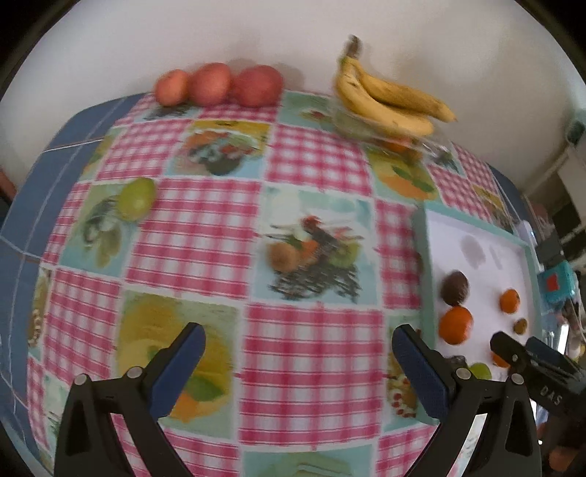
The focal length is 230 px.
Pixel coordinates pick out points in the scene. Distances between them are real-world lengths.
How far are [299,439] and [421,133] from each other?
1.259 ft

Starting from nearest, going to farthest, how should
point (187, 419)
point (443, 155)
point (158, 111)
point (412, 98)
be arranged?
point (187, 419), point (412, 98), point (158, 111), point (443, 155)

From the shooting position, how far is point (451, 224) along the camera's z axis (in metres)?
0.240

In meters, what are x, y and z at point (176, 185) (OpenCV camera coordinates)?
(-0.131, -0.080, 0.212)

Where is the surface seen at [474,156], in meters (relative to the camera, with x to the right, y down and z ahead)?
(0.423, -0.241, 0.368)

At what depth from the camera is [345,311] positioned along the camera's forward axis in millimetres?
190

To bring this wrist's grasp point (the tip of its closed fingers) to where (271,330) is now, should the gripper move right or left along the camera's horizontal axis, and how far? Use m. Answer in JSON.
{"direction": "left", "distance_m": 0.020}

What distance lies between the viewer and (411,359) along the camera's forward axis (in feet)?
0.264

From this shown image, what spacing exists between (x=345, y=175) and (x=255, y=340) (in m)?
0.200

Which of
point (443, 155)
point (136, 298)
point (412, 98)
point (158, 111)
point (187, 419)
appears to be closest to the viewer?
point (187, 419)

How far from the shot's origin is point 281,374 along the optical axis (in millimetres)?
162

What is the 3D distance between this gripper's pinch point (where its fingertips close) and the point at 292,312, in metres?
0.054

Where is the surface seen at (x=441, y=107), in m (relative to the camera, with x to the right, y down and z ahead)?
(0.221, -0.229, 0.232)

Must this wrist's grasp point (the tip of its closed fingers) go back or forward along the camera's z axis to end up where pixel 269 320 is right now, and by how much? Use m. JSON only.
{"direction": "forward", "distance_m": 0.047}

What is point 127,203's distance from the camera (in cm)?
16.6

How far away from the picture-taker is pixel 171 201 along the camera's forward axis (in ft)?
0.671

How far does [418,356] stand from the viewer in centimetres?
7.5

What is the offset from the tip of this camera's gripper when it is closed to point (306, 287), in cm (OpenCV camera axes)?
(0.9, -1.0, 6.3)

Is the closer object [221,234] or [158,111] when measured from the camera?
[221,234]

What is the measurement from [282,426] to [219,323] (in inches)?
3.95

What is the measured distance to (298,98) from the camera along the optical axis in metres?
0.321

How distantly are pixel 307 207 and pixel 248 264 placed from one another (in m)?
0.084

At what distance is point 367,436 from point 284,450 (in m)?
0.075

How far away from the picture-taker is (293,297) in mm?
188

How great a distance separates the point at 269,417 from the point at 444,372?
0.141 m

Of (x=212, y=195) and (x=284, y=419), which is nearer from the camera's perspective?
(x=284, y=419)

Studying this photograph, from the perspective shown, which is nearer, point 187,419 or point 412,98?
point 187,419
